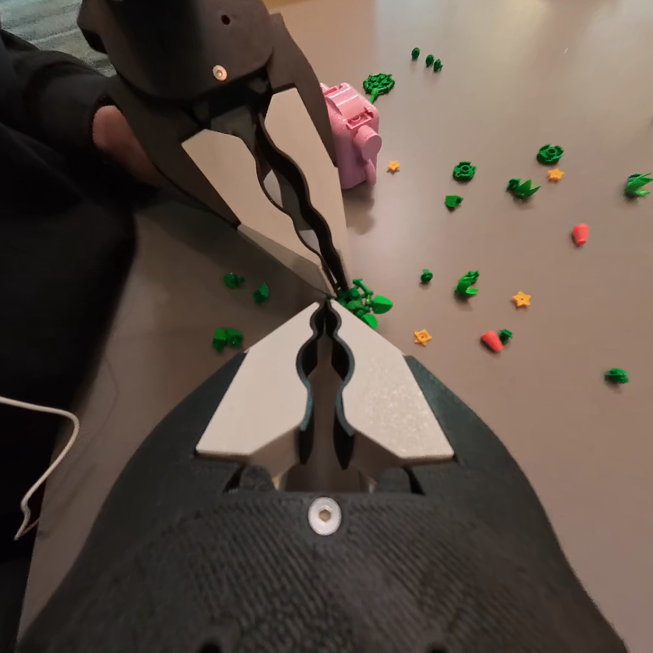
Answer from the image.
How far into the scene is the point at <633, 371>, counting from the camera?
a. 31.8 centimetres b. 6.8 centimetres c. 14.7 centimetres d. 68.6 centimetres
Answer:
c
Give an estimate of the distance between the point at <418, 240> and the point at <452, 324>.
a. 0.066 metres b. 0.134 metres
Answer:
a
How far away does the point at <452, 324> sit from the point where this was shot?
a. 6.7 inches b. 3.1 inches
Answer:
a
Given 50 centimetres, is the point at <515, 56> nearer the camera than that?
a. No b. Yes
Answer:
b
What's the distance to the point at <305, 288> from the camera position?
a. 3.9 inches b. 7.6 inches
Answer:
b
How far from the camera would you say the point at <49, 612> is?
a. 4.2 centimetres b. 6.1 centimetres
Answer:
a
